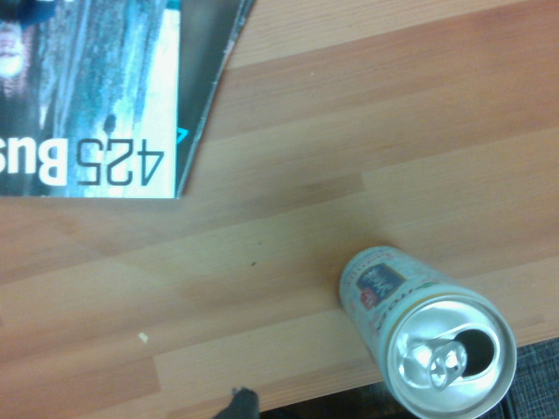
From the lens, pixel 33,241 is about 13.6 in away.
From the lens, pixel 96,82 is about 13.0 in away.
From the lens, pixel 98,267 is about 13.8 in away.
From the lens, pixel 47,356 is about 13.8 in away.
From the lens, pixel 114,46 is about 13.0 in away.
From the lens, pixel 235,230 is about 13.9 in away.
